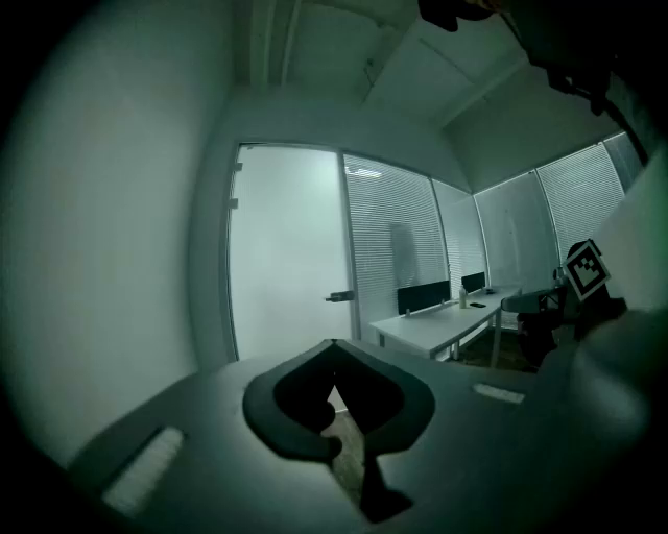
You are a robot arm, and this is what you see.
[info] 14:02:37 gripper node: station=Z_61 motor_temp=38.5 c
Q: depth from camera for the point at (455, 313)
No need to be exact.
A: About 1101mm.
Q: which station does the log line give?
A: the log line gives the station as Z_61.
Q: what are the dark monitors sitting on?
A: a white desk
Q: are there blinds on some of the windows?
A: yes, there are
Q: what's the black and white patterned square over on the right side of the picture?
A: it's a square fiducial marker, like a qr-style tag.
